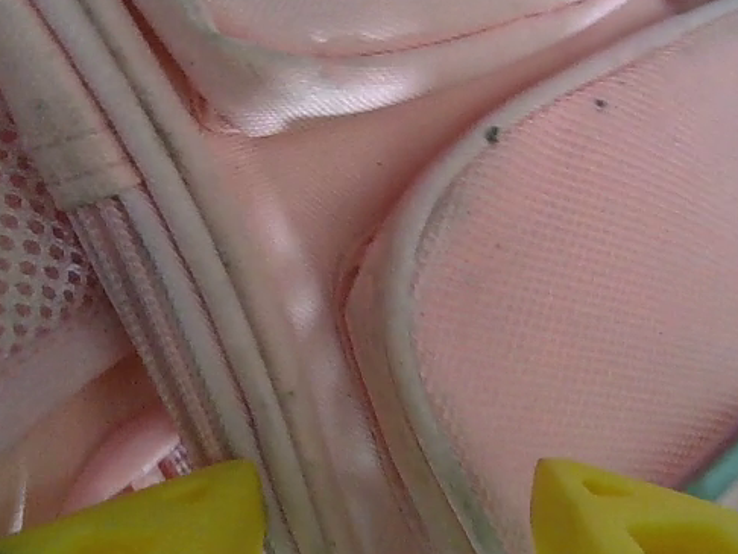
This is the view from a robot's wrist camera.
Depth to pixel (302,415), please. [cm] About 9.0 centimeters.
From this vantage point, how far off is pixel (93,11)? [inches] The camera is 2.9 inches from pixel (93,11).
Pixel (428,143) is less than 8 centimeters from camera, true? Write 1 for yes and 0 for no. 0
